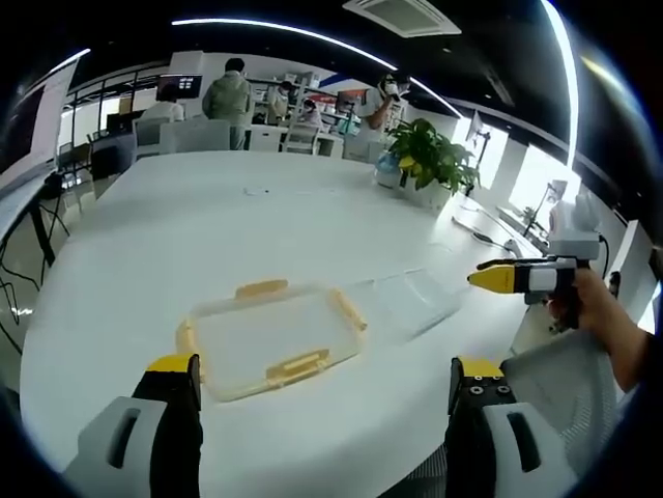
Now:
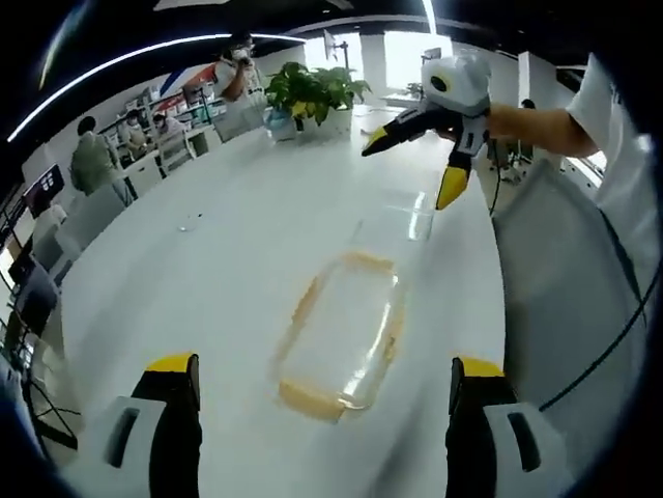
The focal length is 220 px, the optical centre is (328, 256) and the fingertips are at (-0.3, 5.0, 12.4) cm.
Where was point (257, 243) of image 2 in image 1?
[284, 237]
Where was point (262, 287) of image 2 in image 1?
[252, 264]
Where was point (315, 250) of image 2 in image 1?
[316, 272]
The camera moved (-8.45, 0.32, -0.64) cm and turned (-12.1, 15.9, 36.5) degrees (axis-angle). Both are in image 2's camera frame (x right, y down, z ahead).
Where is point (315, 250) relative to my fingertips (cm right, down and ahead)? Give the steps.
Same point in image 1: (316, 272)
Lens distortion: small
Corrected for the turn = (316, 272) rotated by (12.1, -15.9, -36.5) degrees = (254, 252)
Parallax in x = 254 − 315 = -61 px
Pixels from centre = 254 − 328 = -74 px
Depth = (focal length × move right − pixels from centre × move ahead) ÷ parallax = (220 × (-8.45) − (-74) × (-0.64)) ÷ (-61) = (-1859 − 47.36) ÷ (-61) = -1906.36 ÷ (-61) = 31.3 cm
Right of the camera = (x − centre x) × depth ÷ focal length = (315 − 328) × 31.3 ÷ 220 = -1.8 cm
Down from the camera = (y − centre y) × depth ÷ focal length = (250 − 256) × 31.3 ÷ 220 = -0.9 cm
Offset = (right, down, depth) − fingertips = (-1.8, -0.9, 31.3) − (-0.3, 5.0, 12.4) = (-1.5, -5.9, 18.9) cm
Between the fingers? no
